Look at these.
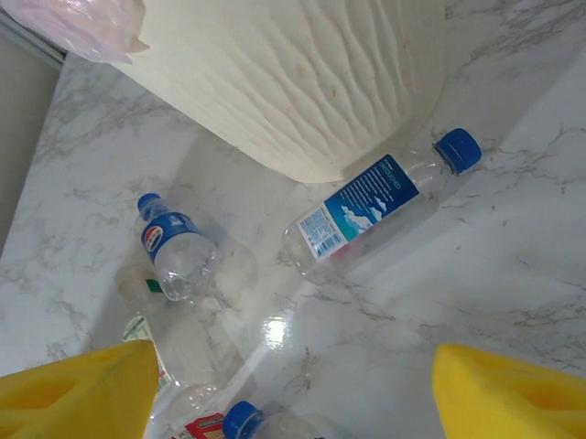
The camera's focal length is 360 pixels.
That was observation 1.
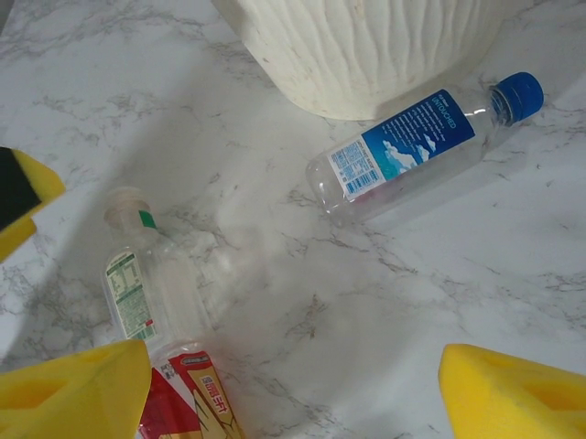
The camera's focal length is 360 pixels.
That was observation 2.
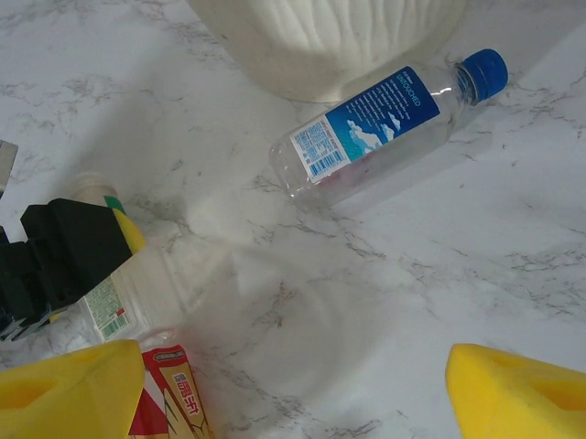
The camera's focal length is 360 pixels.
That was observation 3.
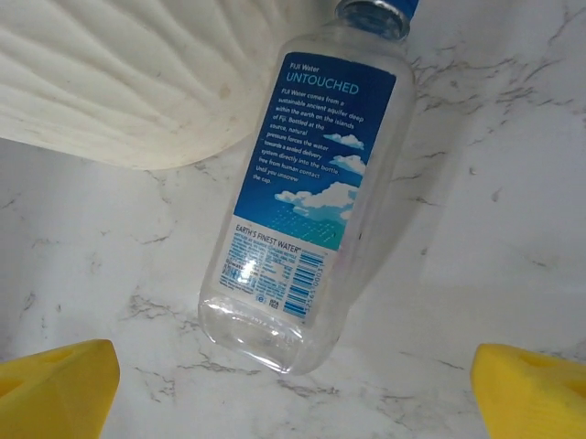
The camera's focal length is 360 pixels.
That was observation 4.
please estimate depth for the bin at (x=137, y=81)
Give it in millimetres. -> It's 119 millimetres away.
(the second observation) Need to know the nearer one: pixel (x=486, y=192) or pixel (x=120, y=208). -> Pixel (x=486, y=192) is in front.
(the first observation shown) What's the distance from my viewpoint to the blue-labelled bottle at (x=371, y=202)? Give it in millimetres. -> The blue-labelled bottle at (x=371, y=202) sits about 263 millimetres away.
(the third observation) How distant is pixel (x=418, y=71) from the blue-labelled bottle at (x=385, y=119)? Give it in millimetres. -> They're about 38 millimetres apart.
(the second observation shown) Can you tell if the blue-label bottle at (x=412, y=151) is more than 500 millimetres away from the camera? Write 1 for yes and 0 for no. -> 0
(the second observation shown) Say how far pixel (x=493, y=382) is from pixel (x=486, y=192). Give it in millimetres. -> Close to 225 millimetres.
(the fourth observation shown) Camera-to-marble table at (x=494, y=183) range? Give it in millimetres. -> Roughly 152 millimetres.
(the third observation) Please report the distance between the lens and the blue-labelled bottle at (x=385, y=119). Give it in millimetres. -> 225 millimetres or so.
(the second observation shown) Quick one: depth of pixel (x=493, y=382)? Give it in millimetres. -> Around 70 millimetres.
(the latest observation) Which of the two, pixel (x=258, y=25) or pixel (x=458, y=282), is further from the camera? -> That's pixel (x=458, y=282).
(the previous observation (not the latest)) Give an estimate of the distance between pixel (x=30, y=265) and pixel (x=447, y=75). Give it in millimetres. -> That's roughly 277 millimetres.
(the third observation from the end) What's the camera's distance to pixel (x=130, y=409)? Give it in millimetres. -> That's 84 millimetres.
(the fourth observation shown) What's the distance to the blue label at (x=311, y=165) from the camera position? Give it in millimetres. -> 123 millimetres or so.
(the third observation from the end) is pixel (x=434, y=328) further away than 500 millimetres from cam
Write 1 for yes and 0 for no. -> 0
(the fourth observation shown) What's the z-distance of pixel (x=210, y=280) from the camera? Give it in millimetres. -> Its depth is about 133 millimetres.
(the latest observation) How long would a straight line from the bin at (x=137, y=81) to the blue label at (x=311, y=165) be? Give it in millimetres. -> About 64 millimetres, straight-line.
